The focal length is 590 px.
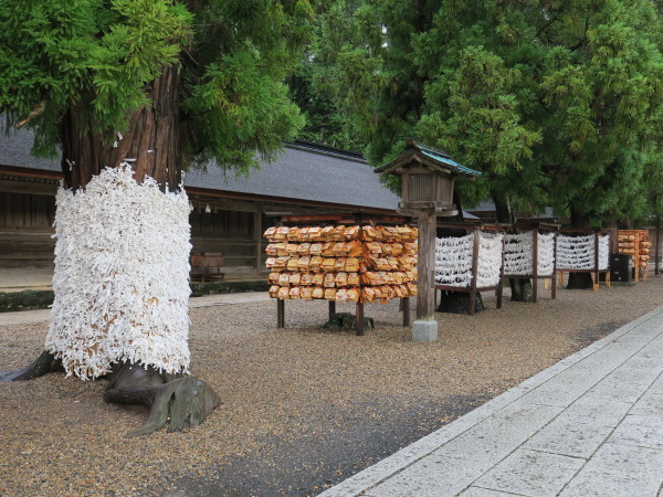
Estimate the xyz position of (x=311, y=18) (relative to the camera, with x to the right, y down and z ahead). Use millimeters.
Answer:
(-200, -2259, 5820)

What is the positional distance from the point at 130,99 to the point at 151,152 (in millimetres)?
1196

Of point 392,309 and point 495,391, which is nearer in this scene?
point 495,391

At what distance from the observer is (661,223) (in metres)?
32.3

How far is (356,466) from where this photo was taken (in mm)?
3789

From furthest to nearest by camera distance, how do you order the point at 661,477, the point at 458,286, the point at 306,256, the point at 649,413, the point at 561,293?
1. the point at 561,293
2. the point at 458,286
3. the point at 306,256
4. the point at 649,413
5. the point at 661,477

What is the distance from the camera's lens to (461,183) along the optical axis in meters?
11.0

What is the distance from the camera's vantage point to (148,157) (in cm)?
521

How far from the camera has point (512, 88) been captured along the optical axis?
10.9 meters

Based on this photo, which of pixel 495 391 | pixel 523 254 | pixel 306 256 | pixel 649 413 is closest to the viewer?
pixel 649 413

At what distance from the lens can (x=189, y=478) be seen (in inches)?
139

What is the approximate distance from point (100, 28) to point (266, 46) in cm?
226

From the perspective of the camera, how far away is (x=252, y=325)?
10.3m

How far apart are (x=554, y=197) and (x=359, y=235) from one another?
6.39 metres

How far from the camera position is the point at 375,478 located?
3.41 meters

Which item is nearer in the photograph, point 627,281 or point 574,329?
point 574,329

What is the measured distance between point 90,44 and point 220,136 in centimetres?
227

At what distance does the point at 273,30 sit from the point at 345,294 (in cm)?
414

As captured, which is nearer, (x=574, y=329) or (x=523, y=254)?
(x=574, y=329)

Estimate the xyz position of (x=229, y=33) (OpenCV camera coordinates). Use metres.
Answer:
(-1.05, -2.20, 6.08)

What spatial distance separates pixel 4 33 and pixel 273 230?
6318 millimetres

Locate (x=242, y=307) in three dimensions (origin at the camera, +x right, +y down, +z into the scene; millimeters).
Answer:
(-1953, 1298, 13031)

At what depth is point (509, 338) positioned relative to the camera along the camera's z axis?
8.96 m
